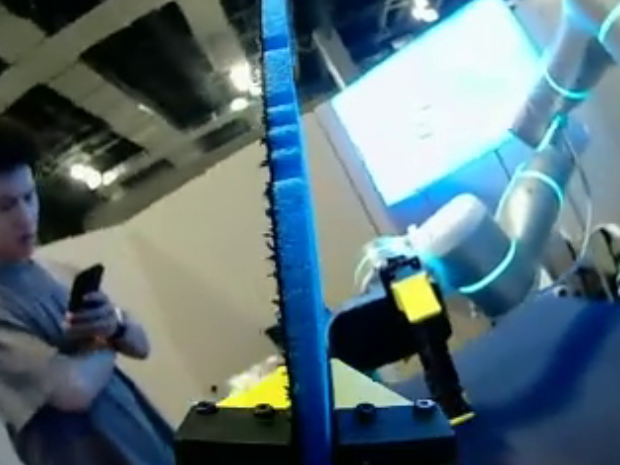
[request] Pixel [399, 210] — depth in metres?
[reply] Looks like 2.16 m.
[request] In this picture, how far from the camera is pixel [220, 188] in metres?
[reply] 2.55 m.
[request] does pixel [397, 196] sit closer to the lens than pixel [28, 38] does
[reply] Yes.
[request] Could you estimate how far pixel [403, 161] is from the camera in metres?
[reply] Estimated at 2.05 m.
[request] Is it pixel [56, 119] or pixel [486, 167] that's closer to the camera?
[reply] pixel [486, 167]
